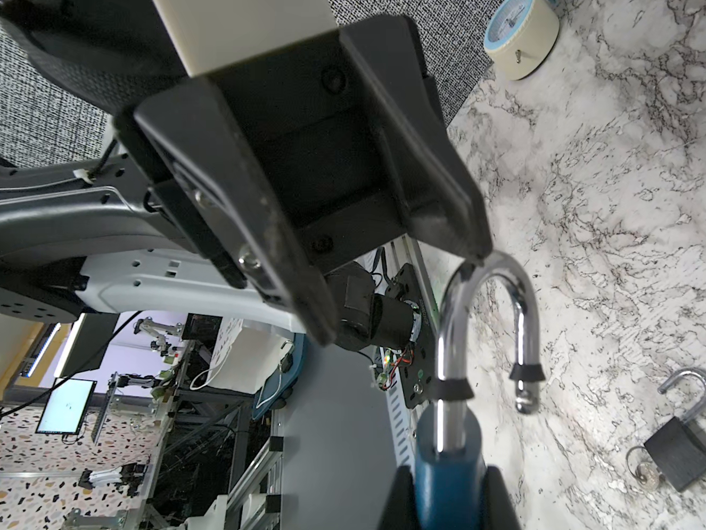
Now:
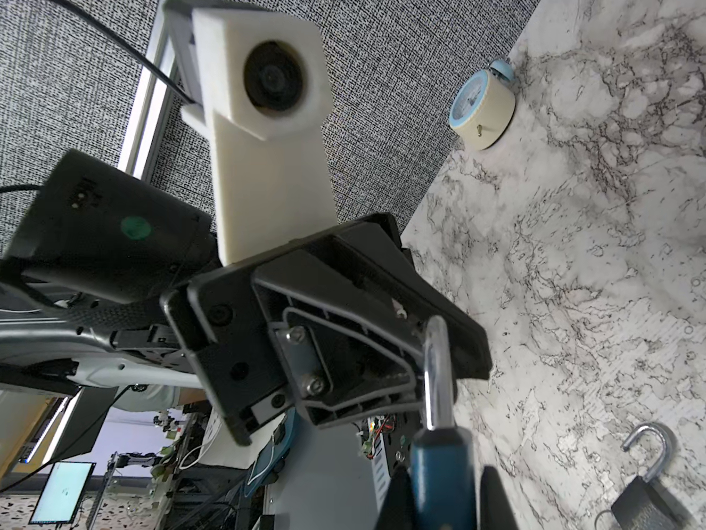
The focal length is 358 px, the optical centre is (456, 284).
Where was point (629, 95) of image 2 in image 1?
[698, 23]
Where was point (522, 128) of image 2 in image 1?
[565, 57]
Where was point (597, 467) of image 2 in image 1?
[629, 407]
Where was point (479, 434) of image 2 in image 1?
[503, 371]
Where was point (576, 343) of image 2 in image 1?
[615, 288]
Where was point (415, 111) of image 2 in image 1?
[441, 31]
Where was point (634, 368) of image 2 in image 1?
[678, 315]
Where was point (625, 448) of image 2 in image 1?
[662, 391]
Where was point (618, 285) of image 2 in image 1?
[668, 231]
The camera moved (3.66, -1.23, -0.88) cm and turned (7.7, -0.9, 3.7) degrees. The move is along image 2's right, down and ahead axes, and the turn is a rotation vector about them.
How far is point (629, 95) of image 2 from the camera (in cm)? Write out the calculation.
Same point in image 1: (698, 23)
Lens distortion: small, but non-square pixels can throw off triangulation
Depth by eye ~ 33.5 cm
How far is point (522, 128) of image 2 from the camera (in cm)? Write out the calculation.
Same point in image 1: (565, 57)
Lens distortion: small, but non-square pixels can throw off triangulation
Depth by eye ~ 45.4 cm
